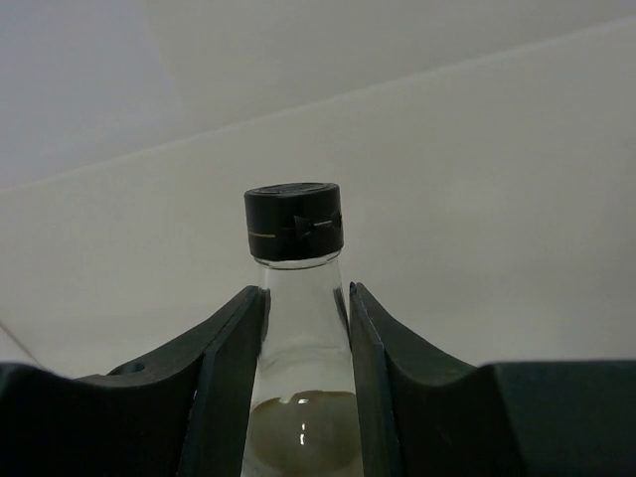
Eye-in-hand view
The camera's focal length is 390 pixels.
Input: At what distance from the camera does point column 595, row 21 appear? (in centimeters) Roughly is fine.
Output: 37 centimeters
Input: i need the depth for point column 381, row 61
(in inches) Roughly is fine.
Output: 17 inches
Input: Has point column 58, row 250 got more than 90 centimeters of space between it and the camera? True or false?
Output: false
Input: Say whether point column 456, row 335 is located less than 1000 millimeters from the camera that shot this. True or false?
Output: true
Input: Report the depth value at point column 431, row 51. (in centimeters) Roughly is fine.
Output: 41 centimeters
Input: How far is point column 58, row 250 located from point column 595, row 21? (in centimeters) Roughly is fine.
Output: 82 centimeters
